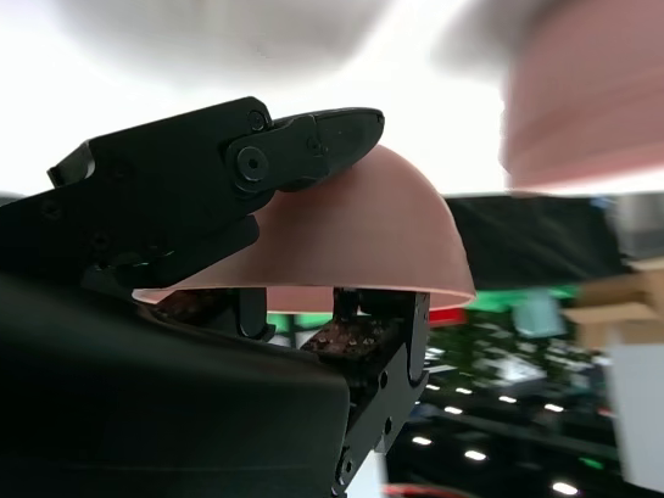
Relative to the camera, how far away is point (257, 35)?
8.25 inches

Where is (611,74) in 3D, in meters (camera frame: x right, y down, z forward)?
(0.114, -0.071, 0.190)

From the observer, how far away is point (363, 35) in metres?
0.221

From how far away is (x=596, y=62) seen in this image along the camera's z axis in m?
0.194

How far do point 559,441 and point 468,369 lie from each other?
138.9 centimetres

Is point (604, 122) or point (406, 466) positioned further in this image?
point (406, 466)

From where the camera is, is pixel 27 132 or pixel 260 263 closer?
pixel 260 263

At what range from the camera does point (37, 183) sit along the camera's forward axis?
34.0 cm

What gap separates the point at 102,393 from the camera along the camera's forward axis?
0.207 ft

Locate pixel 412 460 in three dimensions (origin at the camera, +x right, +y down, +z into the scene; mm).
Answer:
(852, 2244, 5029)

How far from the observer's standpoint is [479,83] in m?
0.287

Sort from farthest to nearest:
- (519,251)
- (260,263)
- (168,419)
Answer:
(519,251), (260,263), (168,419)

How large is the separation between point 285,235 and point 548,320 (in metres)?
0.881

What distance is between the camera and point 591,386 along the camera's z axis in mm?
3818

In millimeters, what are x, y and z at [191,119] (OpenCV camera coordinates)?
(-27, -25, 95)

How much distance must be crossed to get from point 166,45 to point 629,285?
6.562 ft

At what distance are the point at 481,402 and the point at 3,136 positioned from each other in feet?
16.097

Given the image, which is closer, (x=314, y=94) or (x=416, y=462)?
(x=314, y=94)

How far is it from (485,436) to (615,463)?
117.3 cm

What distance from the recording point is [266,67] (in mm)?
236

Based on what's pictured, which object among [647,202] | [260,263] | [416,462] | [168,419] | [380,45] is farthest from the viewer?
[416,462]

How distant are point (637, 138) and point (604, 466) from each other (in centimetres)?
450.3

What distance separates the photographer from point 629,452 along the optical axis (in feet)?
6.730
